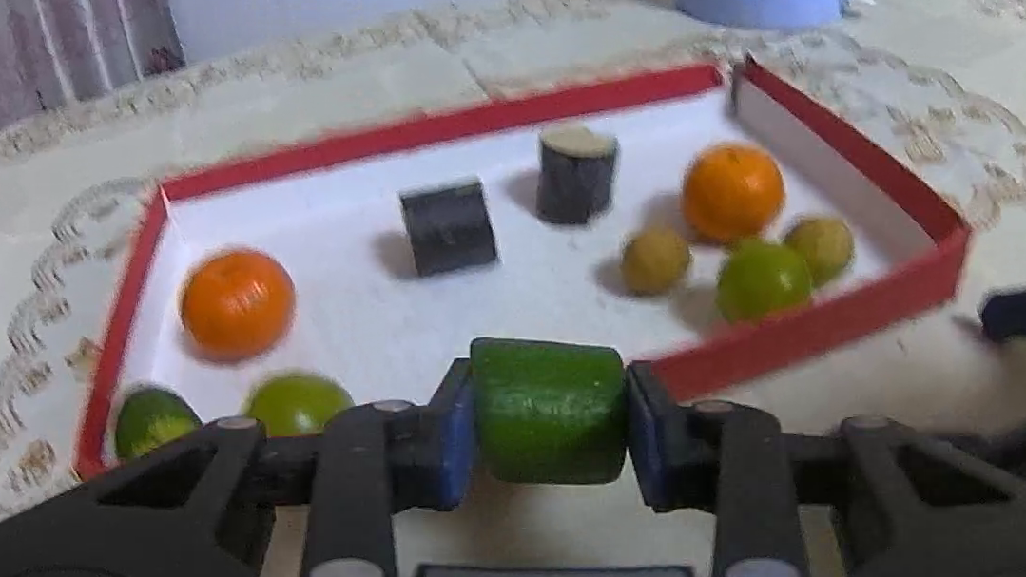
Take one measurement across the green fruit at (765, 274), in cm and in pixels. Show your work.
Actual span ≈ 3.3 cm
Opposite edges: (716, 293), (804, 260)
Span in the image = √((804 − 716)² + (293 − 260)²) = 94 px
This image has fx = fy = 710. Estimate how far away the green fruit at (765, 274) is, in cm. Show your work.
Distance = focal length × actual span ÷ span in the image = 710 × 3.3 ÷ 94 = 24.9 cm
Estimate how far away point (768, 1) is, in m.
0.539
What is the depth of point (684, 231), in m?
0.304
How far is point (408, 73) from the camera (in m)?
0.505
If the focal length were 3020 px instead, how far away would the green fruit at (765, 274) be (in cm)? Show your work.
Distance = focal length × actual span ÷ span in the image = 3020 × 3.3 ÷ 94 = 106.0 cm
